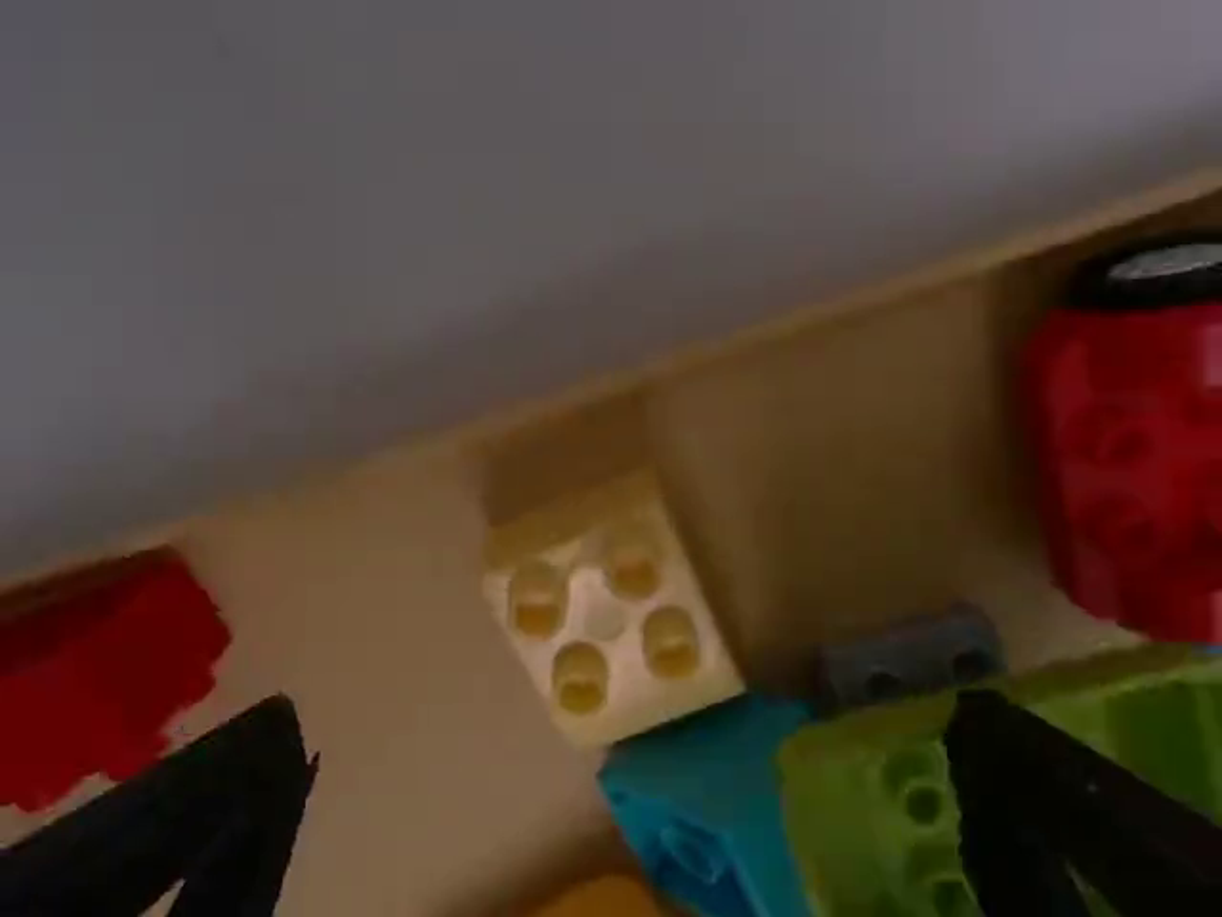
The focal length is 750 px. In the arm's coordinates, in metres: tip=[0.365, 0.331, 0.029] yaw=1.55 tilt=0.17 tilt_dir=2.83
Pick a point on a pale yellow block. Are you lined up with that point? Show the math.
Pale yellow block: at (608, 608)
Going straight down, the gripper lands at: (621, 623)
Error right in the image: about -0.002 m
Error up in the image: about 0.003 m
Image right, in the arm's axes = (cos(yaw), sin(yaw)) = (cos(1.55), sin(1.55)) = (0.021, 1.000)
Image up, in the arm's axes = (-sin(yaw), cos(yaw)) = (-1.000, 0.021)
Move = error right * image right + error up * image up = -0.002 * (0.021, 1.000) + 0.003 * (-1.000, 0.021) = (-0.003, -0.002) m
Target = tip + move = (0.365, 0.331) + (-0.003, -0.002) = (0.362, 0.329) m
Distance to move = sqrt((-0.003)^2 + (-0.002)^2) = 0.004 m
Lined up (within 0.02 m)? 0.004 < 0.02, so yes
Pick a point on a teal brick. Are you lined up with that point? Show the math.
Teal brick: at (707, 812)
Going straight down, the gripper lands at: (621, 623)
Error right in the image: about 0.014 m
Error up in the image: about -0.032 m
Image right, in the arm's axes = (cos(yaw), sin(yaw)) = (cos(1.55), sin(1.55)) = (0.021, 1.000)
Image up, in the arm's axes = (-sin(yaw), cos(yaw)) = (-1.000, 0.021)
Move = error right * image right + error up * image up = 0.014 * (0.021, 1.000) + (-0.032) * (-1.000, 0.021) = (0.032, 0.013) m
Target = tip + move = (0.365, 0.331) + (0.032, 0.013) = (0.397, 0.344) m
Distance to move = sqrt(0.032^2 + 0.013^2) = 0.035 m
Lined up (within 0.02 m)? 0.035 >= 0.02, so no
